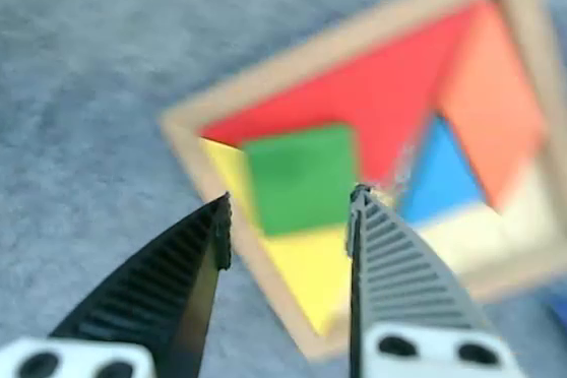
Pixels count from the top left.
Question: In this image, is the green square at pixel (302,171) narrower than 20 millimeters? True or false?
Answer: False

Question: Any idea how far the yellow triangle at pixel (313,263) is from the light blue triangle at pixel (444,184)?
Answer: Around 53 millimeters

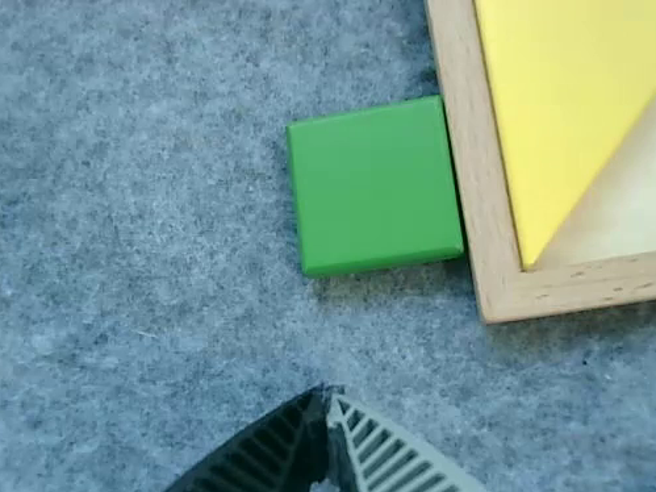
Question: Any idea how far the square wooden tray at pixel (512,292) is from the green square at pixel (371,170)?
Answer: Around 38 millimeters

